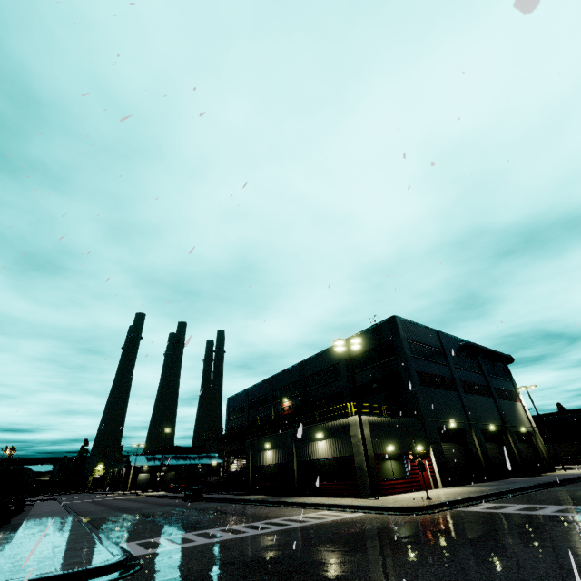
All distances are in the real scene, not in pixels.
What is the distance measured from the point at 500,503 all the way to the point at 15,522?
34143 millimetres

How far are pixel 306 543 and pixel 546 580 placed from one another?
6262 millimetres

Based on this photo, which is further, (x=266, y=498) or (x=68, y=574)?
(x=266, y=498)

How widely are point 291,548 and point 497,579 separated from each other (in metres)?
5.42

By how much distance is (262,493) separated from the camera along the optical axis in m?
27.7

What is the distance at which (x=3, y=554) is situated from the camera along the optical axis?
8.89 m

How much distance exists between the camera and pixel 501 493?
17.3 meters

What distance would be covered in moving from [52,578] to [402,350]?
1072 inches

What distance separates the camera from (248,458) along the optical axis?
3092 centimetres

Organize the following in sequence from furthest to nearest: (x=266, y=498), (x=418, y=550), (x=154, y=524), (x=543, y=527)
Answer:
(x=266, y=498), (x=154, y=524), (x=543, y=527), (x=418, y=550)

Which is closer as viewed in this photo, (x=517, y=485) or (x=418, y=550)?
(x=418, y=550)

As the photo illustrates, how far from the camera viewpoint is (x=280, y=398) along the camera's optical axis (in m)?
43.3

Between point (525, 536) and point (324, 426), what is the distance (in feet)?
52.9

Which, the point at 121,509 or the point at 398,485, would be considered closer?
the point at 398,485

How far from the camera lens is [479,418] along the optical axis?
30828mm

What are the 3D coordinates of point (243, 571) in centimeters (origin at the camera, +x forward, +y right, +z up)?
(678, -109, -655)

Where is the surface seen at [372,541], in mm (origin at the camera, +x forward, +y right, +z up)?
(8773, 2481, -7581)

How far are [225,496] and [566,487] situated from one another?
2864cm

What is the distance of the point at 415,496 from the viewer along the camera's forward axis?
709 inches

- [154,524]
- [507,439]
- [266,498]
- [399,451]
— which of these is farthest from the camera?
[507,439]

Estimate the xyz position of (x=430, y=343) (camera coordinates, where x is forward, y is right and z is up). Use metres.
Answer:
(32.22, 15.56, -5.89)

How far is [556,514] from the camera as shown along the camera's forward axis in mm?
11094

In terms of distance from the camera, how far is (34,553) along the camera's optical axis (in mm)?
8727
